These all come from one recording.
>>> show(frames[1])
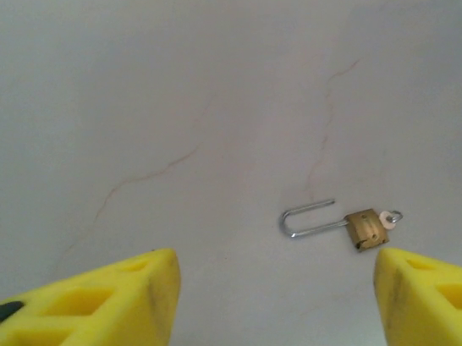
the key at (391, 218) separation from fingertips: 213 mm
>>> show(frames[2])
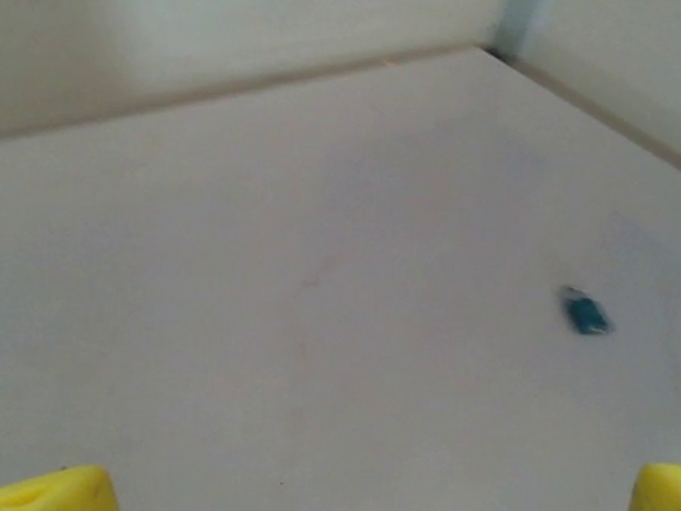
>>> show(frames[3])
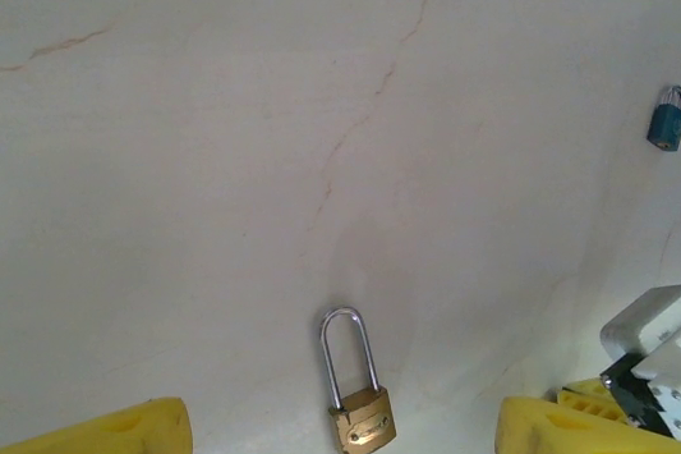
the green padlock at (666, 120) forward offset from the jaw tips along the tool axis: 260 mm
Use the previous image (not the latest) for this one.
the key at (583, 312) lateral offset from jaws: 150 mm right
